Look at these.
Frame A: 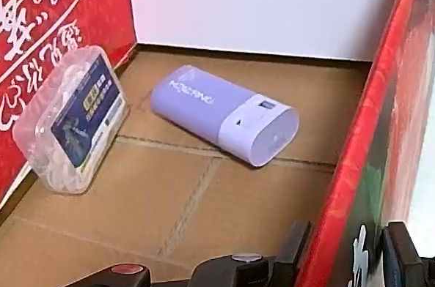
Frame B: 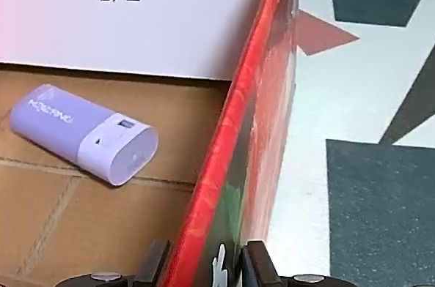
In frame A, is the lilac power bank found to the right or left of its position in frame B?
right
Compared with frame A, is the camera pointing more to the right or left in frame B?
right
